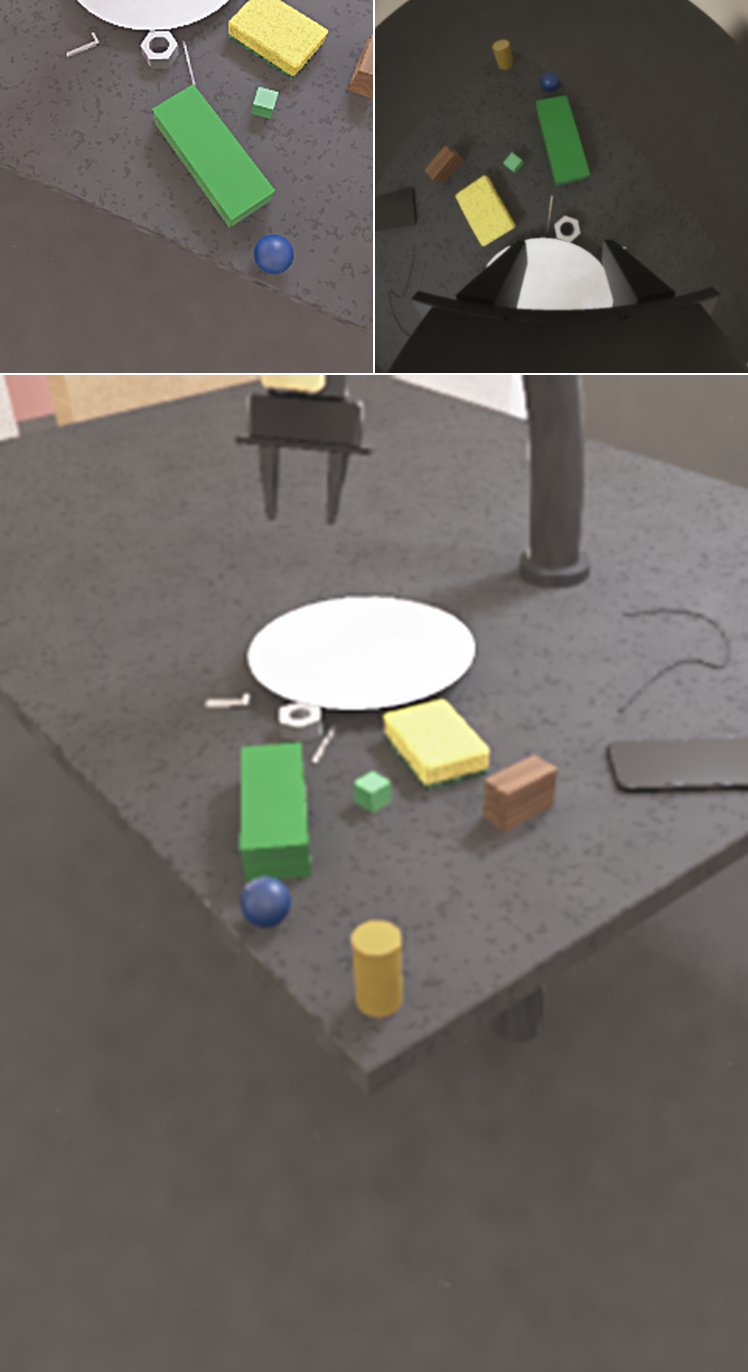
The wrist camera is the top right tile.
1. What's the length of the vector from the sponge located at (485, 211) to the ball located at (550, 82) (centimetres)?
Somewhere around 25.7 cm.
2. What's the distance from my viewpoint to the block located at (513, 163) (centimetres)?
Estimated at 31.1 cm.
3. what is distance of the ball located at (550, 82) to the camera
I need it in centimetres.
Estimated at 32.2 cm.
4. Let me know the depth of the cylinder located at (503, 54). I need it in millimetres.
312 mm from the camera.
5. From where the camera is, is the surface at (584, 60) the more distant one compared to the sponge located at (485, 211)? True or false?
True
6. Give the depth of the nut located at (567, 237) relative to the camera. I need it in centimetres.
Somewhere near 30.4 cm.
